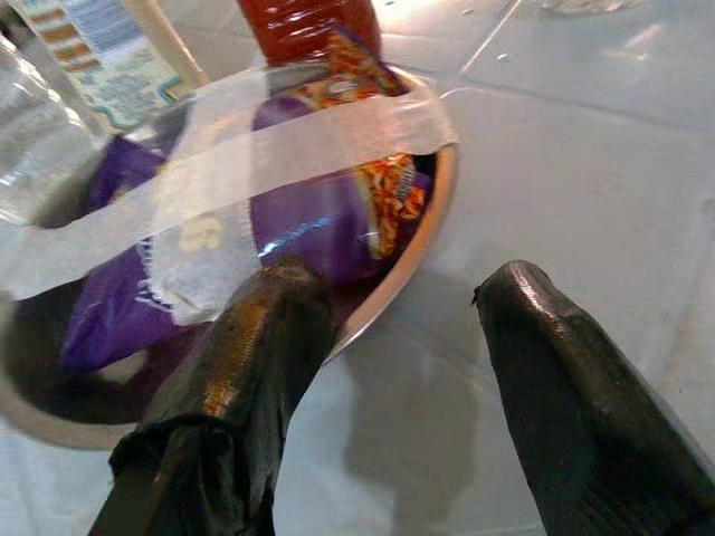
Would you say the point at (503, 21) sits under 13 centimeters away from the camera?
No.
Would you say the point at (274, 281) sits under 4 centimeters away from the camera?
No.
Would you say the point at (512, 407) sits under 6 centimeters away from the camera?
No.
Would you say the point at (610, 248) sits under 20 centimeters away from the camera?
Yes.
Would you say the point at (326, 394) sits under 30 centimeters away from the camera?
Yes.
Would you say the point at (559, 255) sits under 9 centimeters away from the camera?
No.
